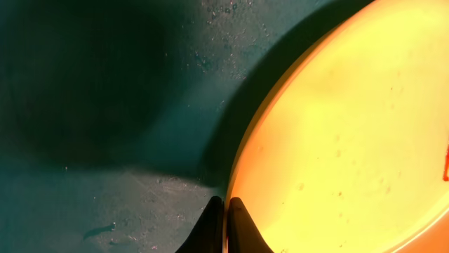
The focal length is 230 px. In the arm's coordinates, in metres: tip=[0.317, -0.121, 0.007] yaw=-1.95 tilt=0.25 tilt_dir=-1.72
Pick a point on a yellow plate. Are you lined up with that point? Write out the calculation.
Yellow plate: at (351, 126)
Spot straight below the gripper: (216, 188)
Offset right in the image ≈ 0.066 m
Offset up in the image ≈ 0.026 m
Image right, in the arm's axes = (cos(yaw), sin(yaw)) = (cos(-1.95), sin(-1.95)) = (-0.370, -0.929)
Image up, in the arm's axes = (-sin(yaw), cos(yaw)) = (0.929, -0.370)
Move = offset right × image right + offset up × image up = 0.066 × (-0.370, -0.929) + 0.026 × (0.929, -0.370) = (0.000, -0.071) m
Target = tip + move = (0.317, -0.121) + (0.000, -0.071) = (0.317, -0.192) m
Distance to move = √(0.000² + (-0.071)²) = 0.071 m
Lined up (within 0.02 m)? 0.071 ≥ 0.02, so no
